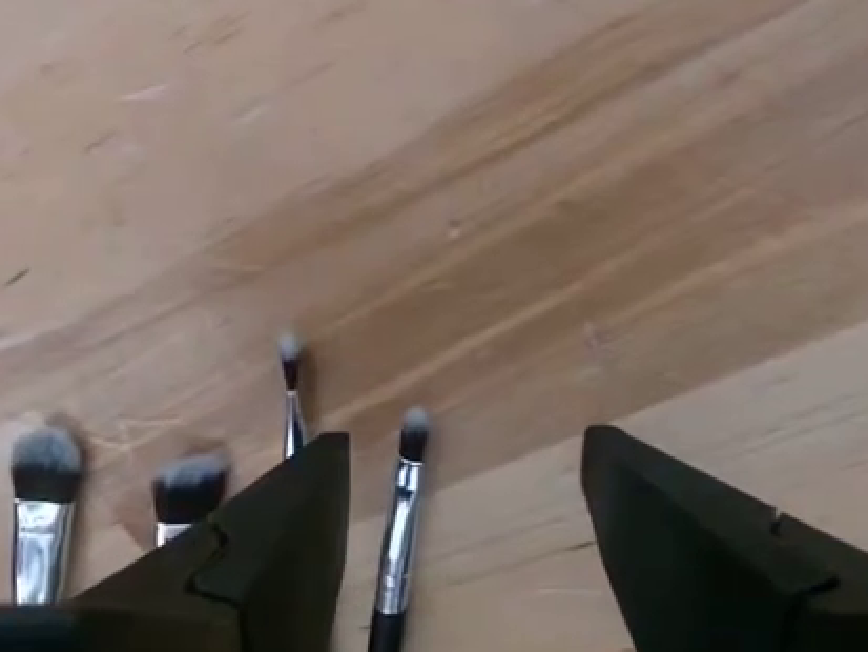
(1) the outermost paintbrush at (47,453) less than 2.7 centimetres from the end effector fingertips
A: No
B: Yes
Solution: A
